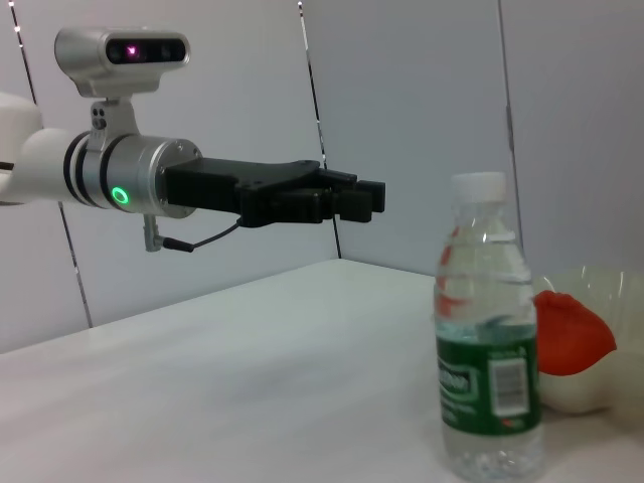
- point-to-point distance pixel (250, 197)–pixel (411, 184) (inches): 18.3
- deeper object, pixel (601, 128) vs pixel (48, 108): pixel (48, 108)
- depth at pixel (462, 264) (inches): 13.0
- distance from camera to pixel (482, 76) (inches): 26.1
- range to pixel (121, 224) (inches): 32.3
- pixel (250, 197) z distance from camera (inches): 14.7
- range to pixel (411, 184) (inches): 31.8
